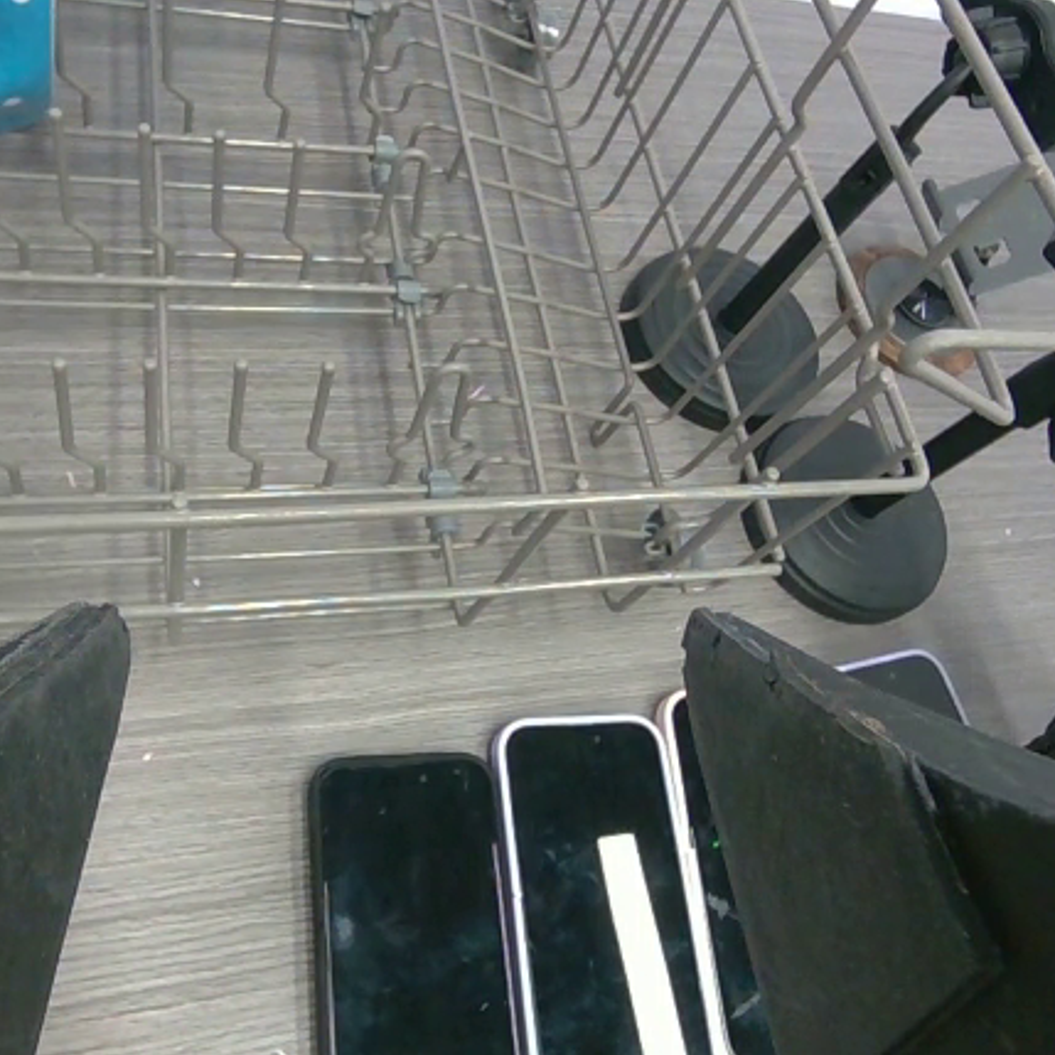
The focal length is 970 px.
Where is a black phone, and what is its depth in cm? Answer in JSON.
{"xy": [409, 940], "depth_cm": 35.1}
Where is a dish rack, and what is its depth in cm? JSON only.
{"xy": [261, 340], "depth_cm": 44.7}
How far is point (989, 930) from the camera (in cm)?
7.1
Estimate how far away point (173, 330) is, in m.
0.437
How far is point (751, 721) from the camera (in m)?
0.120
